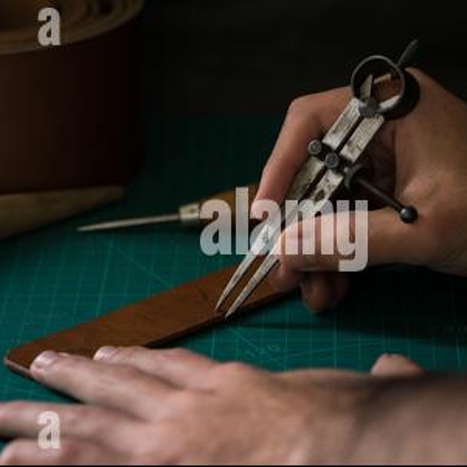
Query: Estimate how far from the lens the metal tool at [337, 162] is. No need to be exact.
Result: About 36in.
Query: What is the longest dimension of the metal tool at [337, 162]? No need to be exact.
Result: 6in end to end.
